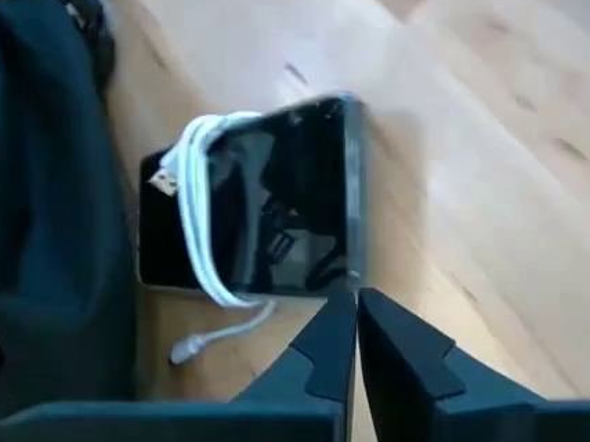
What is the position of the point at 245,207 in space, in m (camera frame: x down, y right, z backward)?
(-0.005, -0.020, -0.182)

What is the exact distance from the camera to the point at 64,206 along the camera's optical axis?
24.0 cm

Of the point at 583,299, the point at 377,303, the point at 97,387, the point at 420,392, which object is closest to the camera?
the point at 420,392

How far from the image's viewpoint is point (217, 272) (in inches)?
7.47

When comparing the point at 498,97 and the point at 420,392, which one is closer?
the point at 420,392

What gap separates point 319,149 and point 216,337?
0.110m

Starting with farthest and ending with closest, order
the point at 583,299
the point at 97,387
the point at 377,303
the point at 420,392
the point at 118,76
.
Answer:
the point at 118,76 → the point at 97,387 → the point at 583,299 → the point at 377,303 → the point at 420,392

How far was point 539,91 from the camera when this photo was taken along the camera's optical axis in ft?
0.430

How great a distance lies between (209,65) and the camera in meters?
0.234

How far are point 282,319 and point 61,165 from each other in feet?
0.498

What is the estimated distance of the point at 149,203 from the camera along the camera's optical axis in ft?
0.742

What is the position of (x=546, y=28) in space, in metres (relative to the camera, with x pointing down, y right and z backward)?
(-0.058, 0.076, -0.131)

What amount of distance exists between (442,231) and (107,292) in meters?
0.161

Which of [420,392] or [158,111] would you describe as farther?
[158,111]

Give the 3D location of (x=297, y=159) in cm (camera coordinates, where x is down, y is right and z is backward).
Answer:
(-2.3, 0.1, -16.6)

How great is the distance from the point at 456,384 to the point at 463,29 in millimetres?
129

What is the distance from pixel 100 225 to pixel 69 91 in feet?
0.267

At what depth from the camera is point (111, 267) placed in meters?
0.224

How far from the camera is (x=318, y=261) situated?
158 mm

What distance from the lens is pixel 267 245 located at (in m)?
0.174

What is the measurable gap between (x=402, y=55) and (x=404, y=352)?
125 millimetres

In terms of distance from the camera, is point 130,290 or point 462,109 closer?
point 462,109

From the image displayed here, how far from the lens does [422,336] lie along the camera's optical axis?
0.076 m
